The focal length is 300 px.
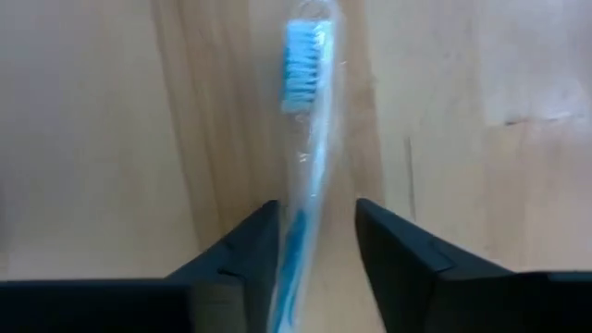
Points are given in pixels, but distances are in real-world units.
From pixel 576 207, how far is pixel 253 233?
14.0 centimetres

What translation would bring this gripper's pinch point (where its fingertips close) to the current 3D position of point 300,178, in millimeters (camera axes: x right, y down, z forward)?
(-8, -13, 1)

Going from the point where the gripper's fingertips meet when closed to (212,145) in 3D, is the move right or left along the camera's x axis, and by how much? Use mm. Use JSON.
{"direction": "left", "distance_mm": 40}

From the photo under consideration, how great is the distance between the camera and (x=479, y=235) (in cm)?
12.3

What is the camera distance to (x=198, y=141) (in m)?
0.108

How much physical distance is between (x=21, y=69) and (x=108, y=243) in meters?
0.065

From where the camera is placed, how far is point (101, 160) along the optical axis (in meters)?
0.104

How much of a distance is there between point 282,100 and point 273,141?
0.048 feet

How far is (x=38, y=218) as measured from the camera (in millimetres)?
103

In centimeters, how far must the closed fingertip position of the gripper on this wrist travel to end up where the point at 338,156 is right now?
2.2

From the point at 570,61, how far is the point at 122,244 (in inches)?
7.38

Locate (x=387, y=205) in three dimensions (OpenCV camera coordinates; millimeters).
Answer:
(36, 16, 116)

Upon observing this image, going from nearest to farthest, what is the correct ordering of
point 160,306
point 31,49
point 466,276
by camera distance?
1. point 160,306
2. point 466,276
3. point 31,49

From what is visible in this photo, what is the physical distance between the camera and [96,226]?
105 mm

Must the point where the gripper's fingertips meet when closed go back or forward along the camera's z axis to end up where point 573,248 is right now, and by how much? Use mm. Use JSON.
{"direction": "forward", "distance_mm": 20}

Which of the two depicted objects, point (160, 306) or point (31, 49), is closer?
point (160, 306)

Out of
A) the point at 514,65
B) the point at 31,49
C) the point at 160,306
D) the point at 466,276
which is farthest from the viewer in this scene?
the point at 514,65

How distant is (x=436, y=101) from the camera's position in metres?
0.115

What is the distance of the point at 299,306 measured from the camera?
0.388 feet

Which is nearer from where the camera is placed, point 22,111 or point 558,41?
point 22,111

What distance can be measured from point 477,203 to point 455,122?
1.34 inches

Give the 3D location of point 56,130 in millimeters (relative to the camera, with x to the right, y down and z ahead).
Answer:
(-81, -11, 102)

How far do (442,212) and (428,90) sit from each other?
0.158 feet

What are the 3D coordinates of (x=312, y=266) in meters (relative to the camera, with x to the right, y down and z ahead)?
(0.007, 0.040, 0.117)

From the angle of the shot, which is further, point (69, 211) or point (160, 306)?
point (69, 211)

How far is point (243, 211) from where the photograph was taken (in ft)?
0.357

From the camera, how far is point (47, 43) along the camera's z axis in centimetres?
9.9
